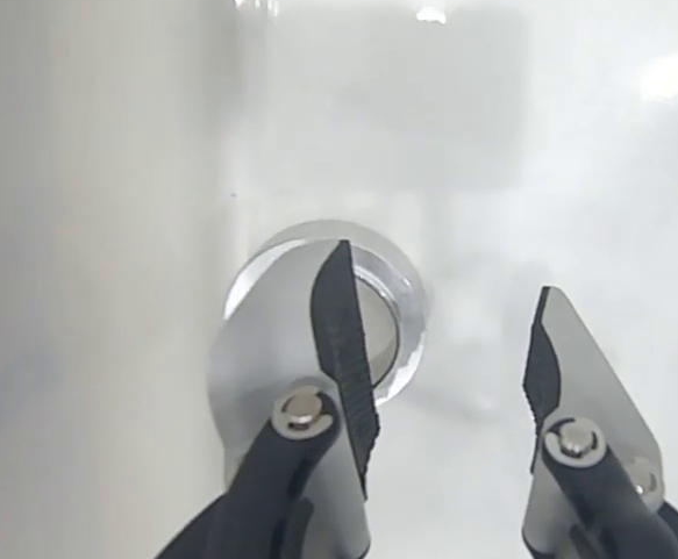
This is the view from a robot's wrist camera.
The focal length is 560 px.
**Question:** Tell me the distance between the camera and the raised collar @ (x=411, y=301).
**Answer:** Around 5.6 in.

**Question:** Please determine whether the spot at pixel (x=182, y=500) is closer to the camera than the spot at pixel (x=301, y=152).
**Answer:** No.

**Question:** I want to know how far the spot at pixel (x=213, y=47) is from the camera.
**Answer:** Around 5.3 in.

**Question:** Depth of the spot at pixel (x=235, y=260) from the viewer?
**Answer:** Around 5.9 in.

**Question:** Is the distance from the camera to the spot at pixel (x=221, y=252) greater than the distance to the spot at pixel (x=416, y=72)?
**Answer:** Yes.

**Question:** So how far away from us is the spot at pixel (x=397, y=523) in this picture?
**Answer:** Around 6.8 in.

